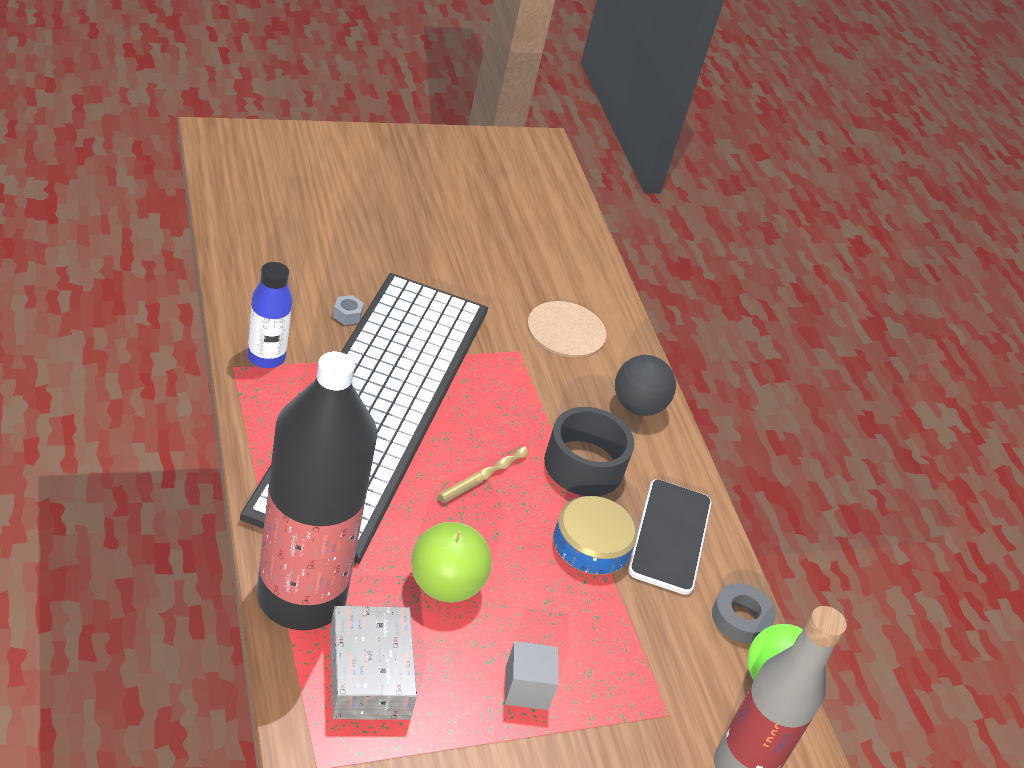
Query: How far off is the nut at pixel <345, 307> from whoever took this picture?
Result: Depth: 167 centimeters.
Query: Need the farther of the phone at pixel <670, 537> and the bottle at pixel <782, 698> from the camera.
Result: It would be the phone.
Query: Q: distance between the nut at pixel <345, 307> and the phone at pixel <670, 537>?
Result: Roughly 48 centimeters.
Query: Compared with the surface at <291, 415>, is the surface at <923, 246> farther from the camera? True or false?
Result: True
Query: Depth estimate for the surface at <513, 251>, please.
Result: It's roughly 182 centimeters from the lens.
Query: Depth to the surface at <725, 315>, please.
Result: Around 309 centimeters.
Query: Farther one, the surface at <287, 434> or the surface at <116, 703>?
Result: The surface at <116, 703> is further.
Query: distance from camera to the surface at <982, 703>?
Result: It's roughly 244 centimeters from the lens.
